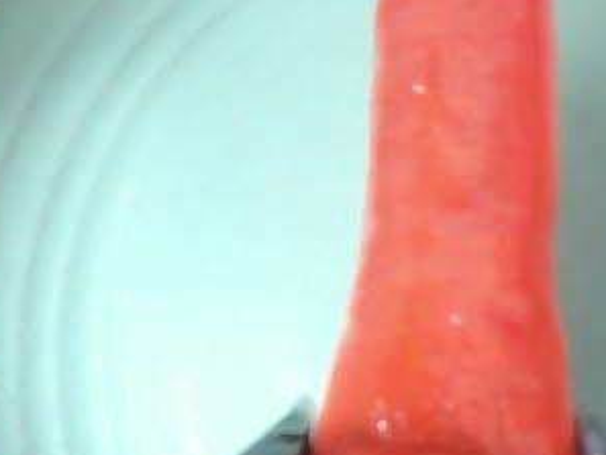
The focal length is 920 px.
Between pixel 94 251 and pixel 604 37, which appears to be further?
pixel 94 251

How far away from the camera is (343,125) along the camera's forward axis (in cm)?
17.4

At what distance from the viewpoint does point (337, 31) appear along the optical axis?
0.178 m

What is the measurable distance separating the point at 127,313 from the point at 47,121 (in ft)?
0.125

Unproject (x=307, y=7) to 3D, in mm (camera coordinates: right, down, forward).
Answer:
(1, -43, 181)

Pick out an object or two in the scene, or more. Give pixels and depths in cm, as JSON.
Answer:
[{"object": "plate", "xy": [62, 278], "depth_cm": 18.1}]

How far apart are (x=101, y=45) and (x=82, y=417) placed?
0.068 m

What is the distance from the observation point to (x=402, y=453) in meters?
0.100

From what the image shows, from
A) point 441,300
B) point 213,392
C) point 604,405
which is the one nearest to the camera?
point 441,300

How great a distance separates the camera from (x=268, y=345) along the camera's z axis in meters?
0.169

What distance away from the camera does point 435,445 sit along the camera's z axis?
0.100m

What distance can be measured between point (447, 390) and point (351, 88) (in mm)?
85

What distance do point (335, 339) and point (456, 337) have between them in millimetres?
62

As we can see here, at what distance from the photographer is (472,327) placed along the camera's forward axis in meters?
0.105

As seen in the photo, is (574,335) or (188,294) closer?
(574,335)

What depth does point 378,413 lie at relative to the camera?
0.341ft

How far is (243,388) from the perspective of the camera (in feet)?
0.555

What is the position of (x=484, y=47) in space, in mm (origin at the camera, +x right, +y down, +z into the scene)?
(24, -24, 120)
